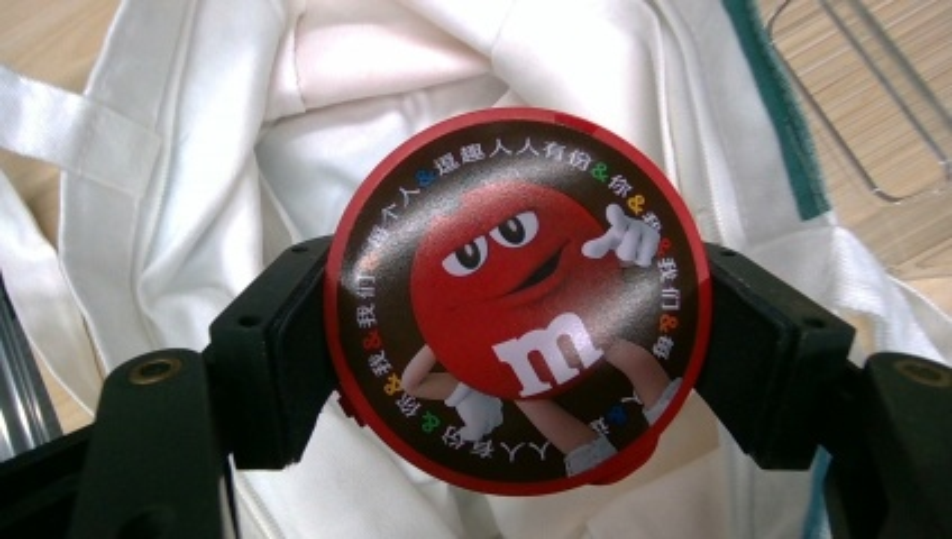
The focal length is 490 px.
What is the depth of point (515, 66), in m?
0.20
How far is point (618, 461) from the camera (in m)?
0.08
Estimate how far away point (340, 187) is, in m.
0.24
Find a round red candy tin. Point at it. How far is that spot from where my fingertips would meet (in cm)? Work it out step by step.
Where the fingertips would meet: at (519, 278), depth: about 11.2 cm
Round red candy tin: at (517, 286), depth: about 7.7 cm
Ahead = object depth - fingertip depth = 7.7 - 11.2 = -3.5 cm
Right of the fingertips: about -0.3 cm
Down from the fingertips: about 0.1 cm
Distance = sqrt(ahead^2 + right^2 + down^2) = sqrt((-3.5)^2 + (-0.3)^2 + 0.1^2) = 3.5 cm
